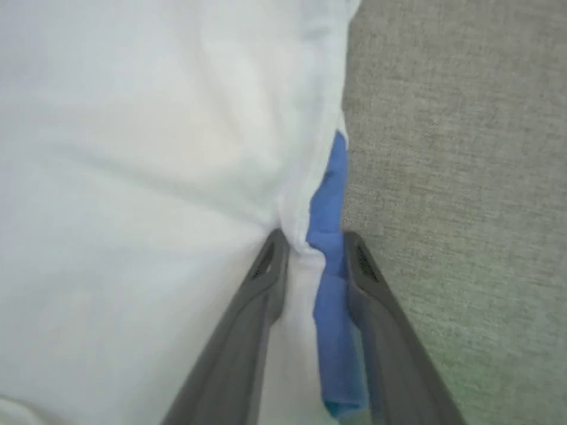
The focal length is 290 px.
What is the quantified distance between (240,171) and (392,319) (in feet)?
0.213

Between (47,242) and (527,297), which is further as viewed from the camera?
(47,242)

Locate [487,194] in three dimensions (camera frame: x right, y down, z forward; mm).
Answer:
(64, -6, 86)

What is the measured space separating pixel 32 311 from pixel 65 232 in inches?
1.26

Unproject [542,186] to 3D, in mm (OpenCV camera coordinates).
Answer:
(80, -8, 83)

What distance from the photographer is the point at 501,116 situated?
0.086 metres

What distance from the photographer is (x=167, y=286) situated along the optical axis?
10.3 cm

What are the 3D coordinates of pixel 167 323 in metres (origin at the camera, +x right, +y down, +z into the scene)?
(-0.039, 0.038, 0.101)

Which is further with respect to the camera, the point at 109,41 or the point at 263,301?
the point at 109,41

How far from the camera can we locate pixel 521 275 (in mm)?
83

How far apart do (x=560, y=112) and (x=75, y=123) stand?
0.164m

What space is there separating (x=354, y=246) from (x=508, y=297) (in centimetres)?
5.0

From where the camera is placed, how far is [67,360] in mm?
106

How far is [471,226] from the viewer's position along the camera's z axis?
8.7 cm

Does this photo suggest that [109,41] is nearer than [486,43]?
No

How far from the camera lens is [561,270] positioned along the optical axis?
8.1 cm

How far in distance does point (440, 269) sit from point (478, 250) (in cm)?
1.3

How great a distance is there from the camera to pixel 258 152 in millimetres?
99

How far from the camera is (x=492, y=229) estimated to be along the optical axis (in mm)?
86

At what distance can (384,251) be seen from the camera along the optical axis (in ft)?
0.302

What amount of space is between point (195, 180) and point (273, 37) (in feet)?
0.182
